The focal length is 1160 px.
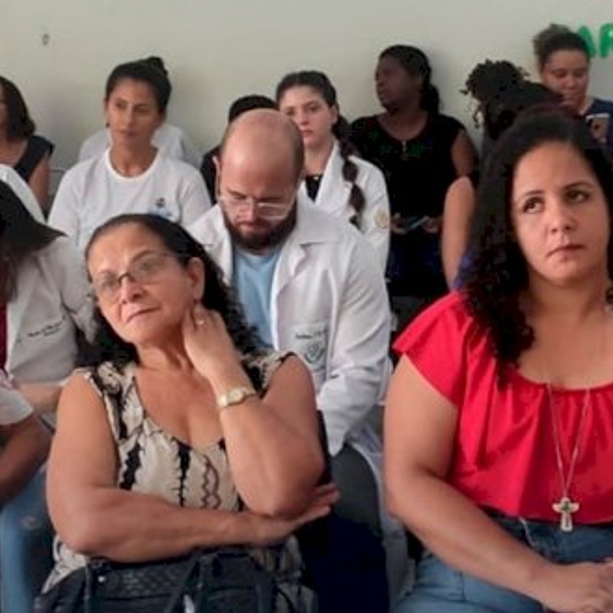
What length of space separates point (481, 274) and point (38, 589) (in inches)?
36.0

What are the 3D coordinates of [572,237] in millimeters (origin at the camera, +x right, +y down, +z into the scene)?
(388, -100, 1665)

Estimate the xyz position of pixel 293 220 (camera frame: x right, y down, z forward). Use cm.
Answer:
(-3, -19, 253)

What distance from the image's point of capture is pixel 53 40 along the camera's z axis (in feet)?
16.4

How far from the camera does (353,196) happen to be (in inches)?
149

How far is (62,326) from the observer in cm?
255

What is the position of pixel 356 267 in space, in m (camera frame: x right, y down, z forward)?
(0.11, -0.08, 2.48)

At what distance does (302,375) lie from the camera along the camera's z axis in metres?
1.85

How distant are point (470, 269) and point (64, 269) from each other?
112 cm

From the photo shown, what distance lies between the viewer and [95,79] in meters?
5.01

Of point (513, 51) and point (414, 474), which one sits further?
point (513, 51)

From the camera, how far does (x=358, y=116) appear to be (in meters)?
4.91

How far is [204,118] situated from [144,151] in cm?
85

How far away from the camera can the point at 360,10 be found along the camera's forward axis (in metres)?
4.81

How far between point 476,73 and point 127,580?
10.8 ft

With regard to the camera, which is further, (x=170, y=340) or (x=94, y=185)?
(x=94, y=185)

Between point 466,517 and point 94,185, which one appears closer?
point 466,517

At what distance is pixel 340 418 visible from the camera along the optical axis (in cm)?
231

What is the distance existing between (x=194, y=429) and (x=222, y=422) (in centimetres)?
8

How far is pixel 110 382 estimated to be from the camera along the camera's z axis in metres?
1.82

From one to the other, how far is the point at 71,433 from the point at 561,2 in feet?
11.6
